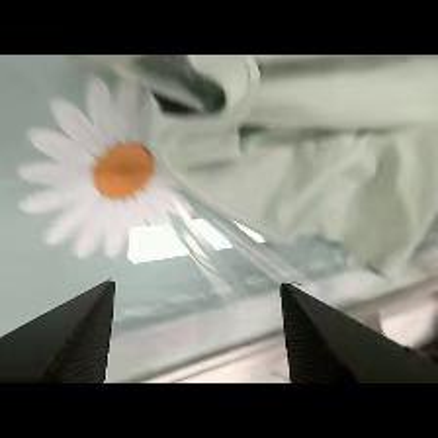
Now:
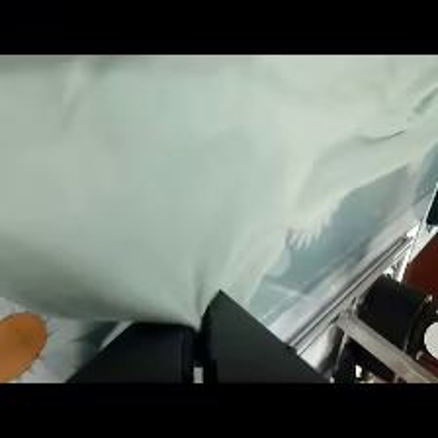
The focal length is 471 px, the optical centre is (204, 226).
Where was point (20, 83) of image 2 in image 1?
out of view
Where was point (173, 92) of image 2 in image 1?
out of view
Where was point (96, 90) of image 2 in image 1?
out of view
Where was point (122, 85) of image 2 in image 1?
out of view
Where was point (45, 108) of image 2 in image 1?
out of view
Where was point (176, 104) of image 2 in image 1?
out of view
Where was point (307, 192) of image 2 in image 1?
[417, 132]
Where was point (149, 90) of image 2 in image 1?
out of view
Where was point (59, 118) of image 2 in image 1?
out of view
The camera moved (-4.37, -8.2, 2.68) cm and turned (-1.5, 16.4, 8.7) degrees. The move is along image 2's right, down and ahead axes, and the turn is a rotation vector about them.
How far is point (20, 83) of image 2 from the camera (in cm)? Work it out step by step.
Same point in image 1: out of view, so can't triangulate
Estimated depth ≈ 17.7 cm
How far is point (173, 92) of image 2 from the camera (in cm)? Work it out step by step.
Same point in image 1: out of view, so can't triangulate
Estimated depth ≈ 24.0 cm
